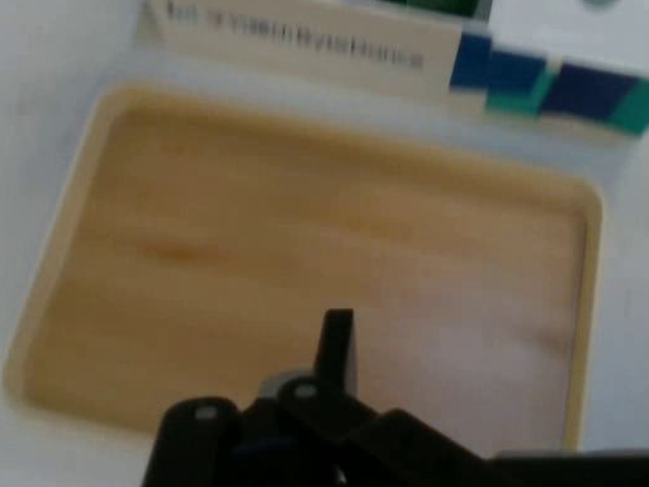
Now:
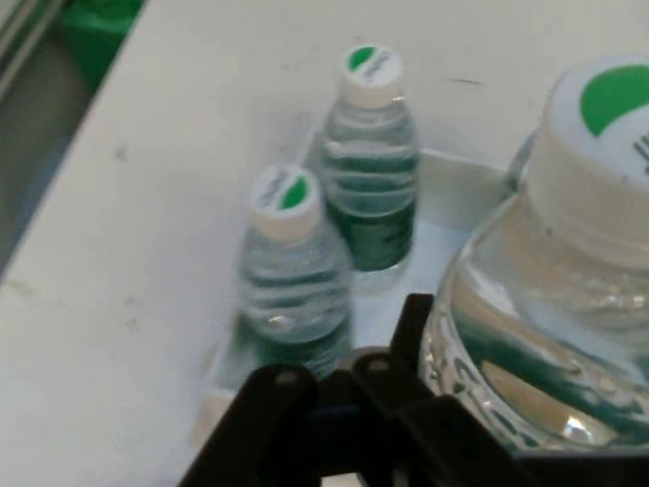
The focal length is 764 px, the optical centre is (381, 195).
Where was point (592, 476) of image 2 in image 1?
on the gripper
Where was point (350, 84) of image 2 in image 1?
out of view
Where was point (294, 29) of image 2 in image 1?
out of view
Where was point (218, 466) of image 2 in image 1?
on the gripper
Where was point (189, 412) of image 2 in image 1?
[131, 6]
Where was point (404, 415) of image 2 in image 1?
on the gripper
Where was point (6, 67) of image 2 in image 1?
out of view
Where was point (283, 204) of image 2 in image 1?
out of view
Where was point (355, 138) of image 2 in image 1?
out of view
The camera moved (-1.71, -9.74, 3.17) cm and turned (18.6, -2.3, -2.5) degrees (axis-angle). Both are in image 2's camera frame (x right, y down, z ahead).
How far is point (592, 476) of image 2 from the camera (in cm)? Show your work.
Match in image 1: it moves with the camera, so can't triangulate
Estimated depth ≈ 10.9 cm
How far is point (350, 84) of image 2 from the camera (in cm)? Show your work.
Match in image 1: out of view, so can't triangulate
Estimated depth ≈ 38.0 cm
